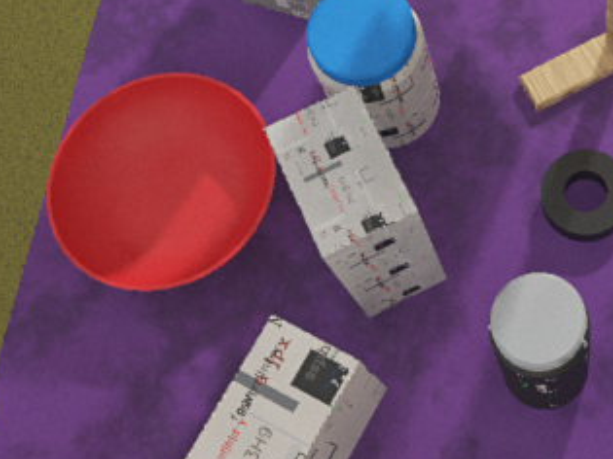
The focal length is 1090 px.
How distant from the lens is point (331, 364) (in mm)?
687

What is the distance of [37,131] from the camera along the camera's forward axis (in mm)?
1676

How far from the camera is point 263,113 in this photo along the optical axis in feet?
2.84

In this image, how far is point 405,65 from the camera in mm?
733

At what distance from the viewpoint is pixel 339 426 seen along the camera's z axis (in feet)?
2.33

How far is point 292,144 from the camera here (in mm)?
680

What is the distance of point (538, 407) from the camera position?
28.93 inches

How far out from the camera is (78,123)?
851mm
